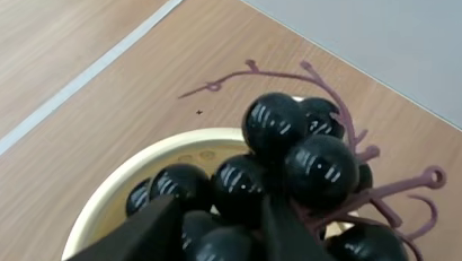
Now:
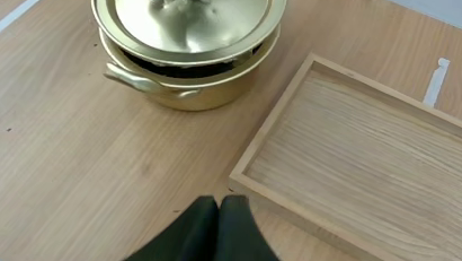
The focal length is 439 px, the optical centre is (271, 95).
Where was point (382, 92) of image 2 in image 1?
out of view
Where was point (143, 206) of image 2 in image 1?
out of view
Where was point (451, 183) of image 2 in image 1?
out of view
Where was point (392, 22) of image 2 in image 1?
out of view
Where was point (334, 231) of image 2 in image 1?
out of view
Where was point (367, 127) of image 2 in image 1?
out of view
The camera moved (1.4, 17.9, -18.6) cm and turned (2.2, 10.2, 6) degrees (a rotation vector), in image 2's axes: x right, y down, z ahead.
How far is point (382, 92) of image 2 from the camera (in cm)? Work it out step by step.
In image 1: out of view, so can't triangulate
Estimated depth ≈ 42.5 cm
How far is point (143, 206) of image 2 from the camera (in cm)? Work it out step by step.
In image 1: out of view, so can't triangulate
Estimated depth ≈ 36.9 cm
